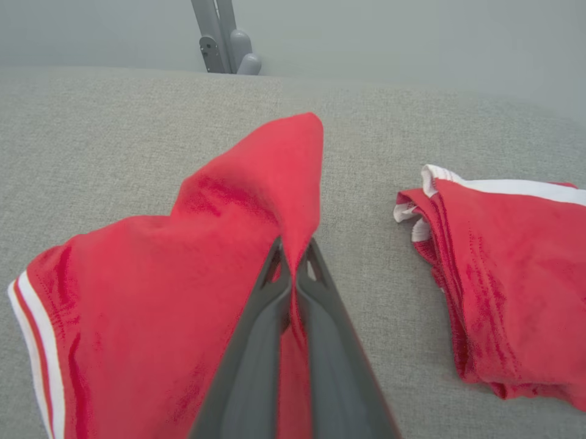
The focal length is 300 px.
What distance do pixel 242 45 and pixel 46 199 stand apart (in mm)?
455

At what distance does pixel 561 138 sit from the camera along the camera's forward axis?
0.289 m

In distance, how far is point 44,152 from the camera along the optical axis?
0.861 feet

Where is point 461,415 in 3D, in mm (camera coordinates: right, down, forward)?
(102, 119, 182)

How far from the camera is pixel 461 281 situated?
175mm

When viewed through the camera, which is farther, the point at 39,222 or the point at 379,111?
the point at 379,111

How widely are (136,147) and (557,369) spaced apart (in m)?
0.320

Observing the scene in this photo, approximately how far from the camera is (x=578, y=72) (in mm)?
514

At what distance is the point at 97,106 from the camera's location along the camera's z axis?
290mm

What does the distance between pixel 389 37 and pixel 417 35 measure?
43mm

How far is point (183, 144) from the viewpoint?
0.264m

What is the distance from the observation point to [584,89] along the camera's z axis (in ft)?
1.789

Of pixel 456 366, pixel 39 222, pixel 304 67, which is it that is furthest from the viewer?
pixel 304 67

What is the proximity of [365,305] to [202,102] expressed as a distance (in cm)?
23.7

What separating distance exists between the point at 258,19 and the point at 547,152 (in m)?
0.462

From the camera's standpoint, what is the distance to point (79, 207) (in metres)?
0.235

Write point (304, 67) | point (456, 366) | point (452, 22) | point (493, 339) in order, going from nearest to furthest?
point (493, 339), point (456, 366), point (452, 22), point (304, 67)

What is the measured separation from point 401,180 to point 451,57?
0.405 m

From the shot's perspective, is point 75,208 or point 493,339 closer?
point 493,339

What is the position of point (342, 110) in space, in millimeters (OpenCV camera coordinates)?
(47, -105, 288)

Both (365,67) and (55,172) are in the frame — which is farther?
(365,67)

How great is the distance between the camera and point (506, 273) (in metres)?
0.174

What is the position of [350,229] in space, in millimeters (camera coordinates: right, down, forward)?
(43, 8, 230)
